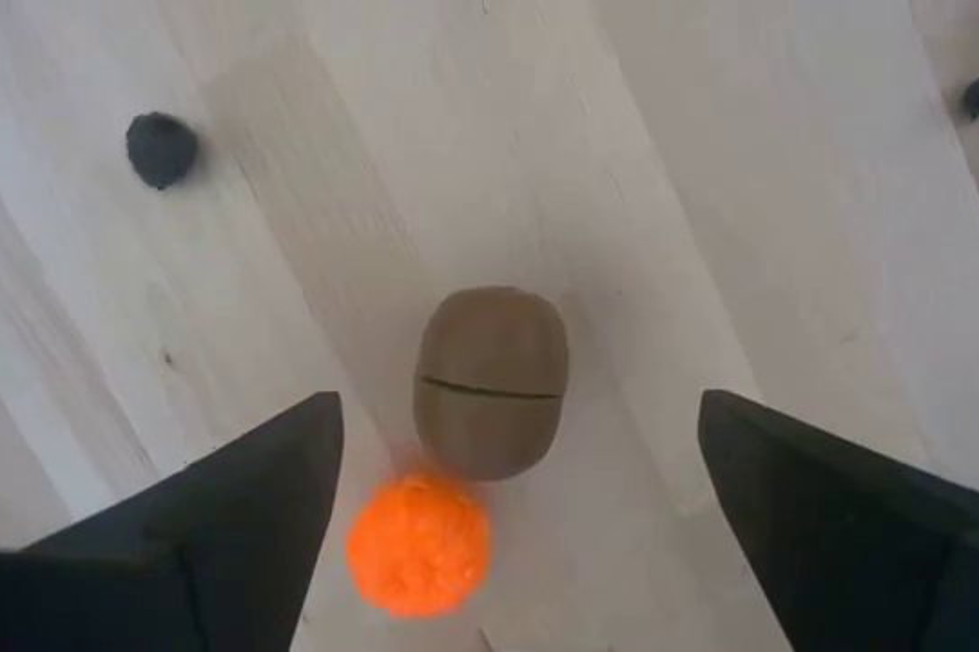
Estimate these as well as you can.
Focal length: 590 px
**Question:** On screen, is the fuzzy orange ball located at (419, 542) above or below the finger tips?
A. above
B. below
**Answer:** B. below

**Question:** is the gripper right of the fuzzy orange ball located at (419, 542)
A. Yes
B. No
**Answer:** A. Yes

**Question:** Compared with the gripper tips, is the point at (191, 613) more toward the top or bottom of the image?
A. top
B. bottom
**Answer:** B. bottom

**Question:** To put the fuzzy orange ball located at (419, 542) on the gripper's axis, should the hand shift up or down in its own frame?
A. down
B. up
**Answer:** A. down

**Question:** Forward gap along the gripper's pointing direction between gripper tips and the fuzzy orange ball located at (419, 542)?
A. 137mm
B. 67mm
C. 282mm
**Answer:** B. 67mm

